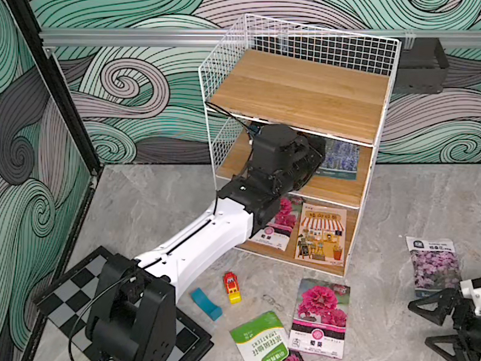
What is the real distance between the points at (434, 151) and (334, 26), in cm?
48.7
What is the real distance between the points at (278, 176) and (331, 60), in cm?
29.8
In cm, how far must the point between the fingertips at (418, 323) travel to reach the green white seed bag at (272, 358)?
29.4
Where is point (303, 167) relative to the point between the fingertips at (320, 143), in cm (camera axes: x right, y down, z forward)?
-3.8, 5.4, -10.1
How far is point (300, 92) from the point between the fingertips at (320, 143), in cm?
12.2
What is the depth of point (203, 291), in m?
0.98
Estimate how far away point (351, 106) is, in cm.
75.7
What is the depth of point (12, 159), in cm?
91.5
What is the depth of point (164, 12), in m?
0.95
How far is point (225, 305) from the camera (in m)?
0.97
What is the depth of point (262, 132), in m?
0.67
